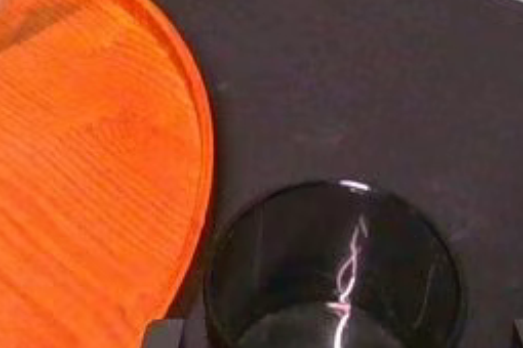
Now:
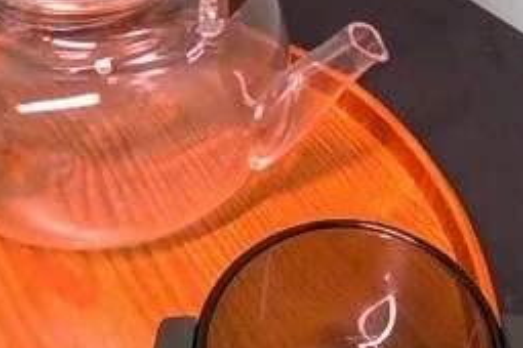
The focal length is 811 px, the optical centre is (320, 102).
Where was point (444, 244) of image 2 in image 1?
[165, 63]
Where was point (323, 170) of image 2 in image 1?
[48, 24]
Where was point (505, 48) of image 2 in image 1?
out of view
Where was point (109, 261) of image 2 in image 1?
out of view
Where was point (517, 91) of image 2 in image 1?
out of view
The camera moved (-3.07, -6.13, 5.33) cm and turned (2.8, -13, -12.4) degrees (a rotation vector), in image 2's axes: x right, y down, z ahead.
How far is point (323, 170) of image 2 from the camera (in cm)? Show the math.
Same point in image 1: (48, 24)
Lens distortion: small
With the camera's turn undone = (48, 24) rotated by (-2.8, 13, 12.4) degrees = (258, 32)
Disparity in y = 32 − 170 = -138 px
Pixels from centre = 32 − 102 = -70 px
Depth = (focal length × move down − pixels from centre × move ahead) / disparity = (811 × (-6.13) − (-70) × 5.33) / (-138) = (-4971.43 − (-373.1)) / (-138) = -4598.33 / (-138) = 33.3 cm
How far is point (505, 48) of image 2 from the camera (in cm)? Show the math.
Same point in image 1: out of view, so can't triangulate
Estimated depth ≈ 40.9 cm
